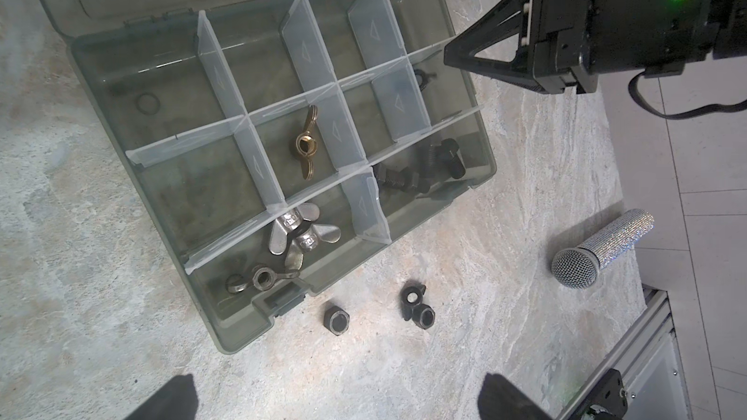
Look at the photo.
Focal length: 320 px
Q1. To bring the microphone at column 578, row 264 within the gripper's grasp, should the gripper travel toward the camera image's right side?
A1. yes

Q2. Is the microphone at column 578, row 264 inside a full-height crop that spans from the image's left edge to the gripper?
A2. no

